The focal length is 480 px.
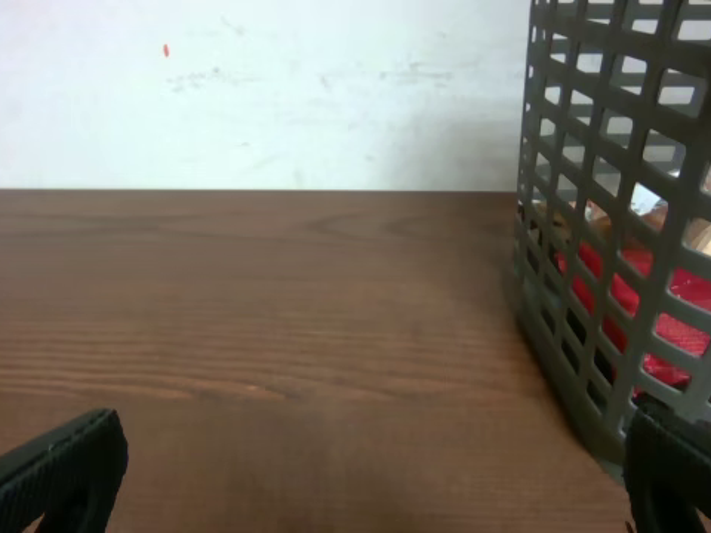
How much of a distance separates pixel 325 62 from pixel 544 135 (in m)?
0.328

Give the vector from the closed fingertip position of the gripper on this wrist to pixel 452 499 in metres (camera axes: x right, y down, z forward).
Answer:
(0.055, 0.096, 0.171)

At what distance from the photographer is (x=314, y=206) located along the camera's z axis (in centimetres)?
59.2

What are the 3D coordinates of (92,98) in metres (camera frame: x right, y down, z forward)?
(-0.313, -0.200, 0.566)

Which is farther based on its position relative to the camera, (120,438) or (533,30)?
(533,30)

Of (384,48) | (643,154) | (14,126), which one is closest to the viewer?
(643,154)

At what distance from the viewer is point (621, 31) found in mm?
203

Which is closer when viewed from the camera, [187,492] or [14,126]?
[187,492]

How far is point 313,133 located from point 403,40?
0.491ft

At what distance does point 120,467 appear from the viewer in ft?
0.291

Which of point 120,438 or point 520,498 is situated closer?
point 120,438

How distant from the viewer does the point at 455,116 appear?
583 mm

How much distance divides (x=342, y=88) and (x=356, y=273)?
23.9 cm

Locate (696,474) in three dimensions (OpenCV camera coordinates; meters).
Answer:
(0.046, 0.028, 0.064)

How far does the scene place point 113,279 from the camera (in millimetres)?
446

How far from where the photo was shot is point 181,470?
0.910ft

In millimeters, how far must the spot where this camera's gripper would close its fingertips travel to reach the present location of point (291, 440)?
219

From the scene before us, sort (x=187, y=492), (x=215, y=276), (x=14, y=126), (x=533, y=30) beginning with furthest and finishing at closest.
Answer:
(x=14, y=126)
(x=215, y=276)
(x=533, y=30)
(x=187, y=492)

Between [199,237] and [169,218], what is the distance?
0.065 m

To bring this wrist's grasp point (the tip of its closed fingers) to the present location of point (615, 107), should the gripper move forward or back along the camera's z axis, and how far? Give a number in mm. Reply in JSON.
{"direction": "forward", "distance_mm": 118}

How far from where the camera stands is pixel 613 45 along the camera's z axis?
8.28 inches

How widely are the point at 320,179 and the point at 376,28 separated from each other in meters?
0.191

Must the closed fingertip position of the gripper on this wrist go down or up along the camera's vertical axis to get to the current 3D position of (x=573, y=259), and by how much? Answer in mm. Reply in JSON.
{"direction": "up", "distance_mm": 38}

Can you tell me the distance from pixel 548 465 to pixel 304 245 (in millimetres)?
313

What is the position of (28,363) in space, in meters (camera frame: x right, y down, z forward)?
(-0.241, 0.072, 0.350)

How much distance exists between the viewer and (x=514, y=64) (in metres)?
0.551

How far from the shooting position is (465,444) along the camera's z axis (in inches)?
11.72
